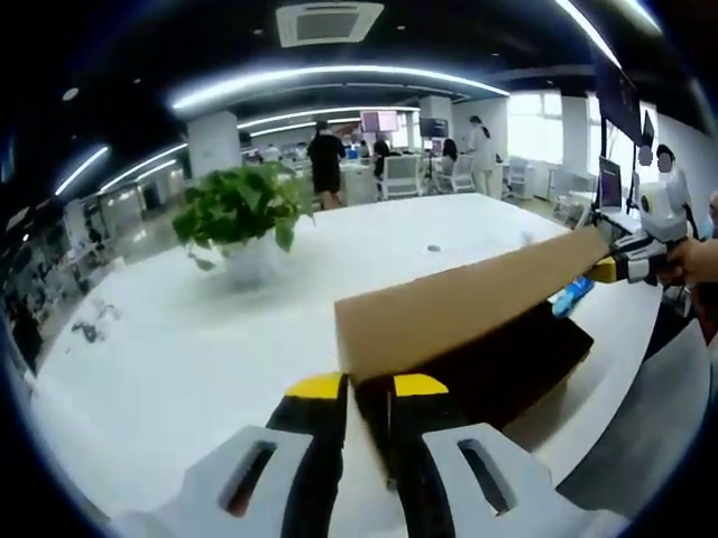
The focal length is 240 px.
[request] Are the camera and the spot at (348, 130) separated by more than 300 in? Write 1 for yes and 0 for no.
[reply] 0
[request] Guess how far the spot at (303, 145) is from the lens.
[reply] 5.325 m
